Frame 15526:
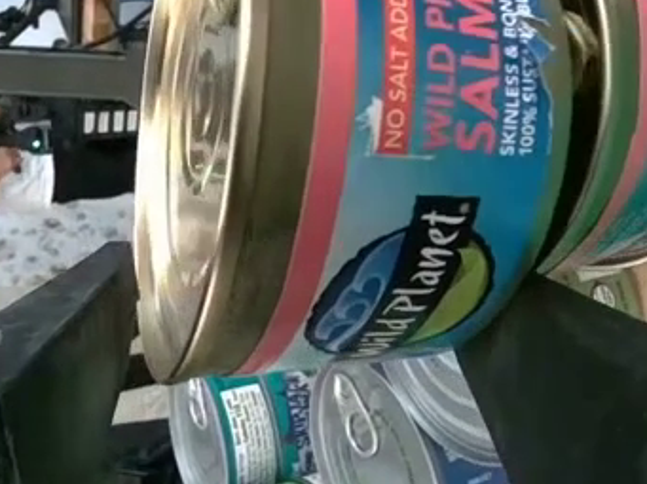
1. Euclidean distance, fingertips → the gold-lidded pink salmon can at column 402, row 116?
Approx. 47 millimeters
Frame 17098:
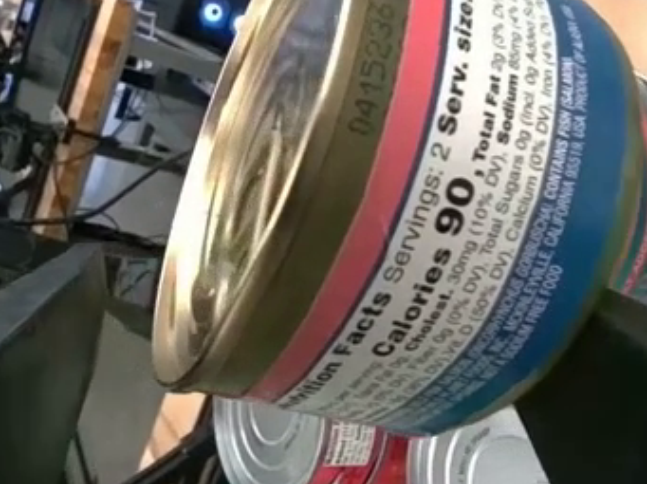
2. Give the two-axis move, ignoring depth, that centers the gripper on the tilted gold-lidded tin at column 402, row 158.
7 millimeters to the right; 33 millimeters up
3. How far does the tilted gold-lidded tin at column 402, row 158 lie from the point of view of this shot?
Approx. 67 millimeters
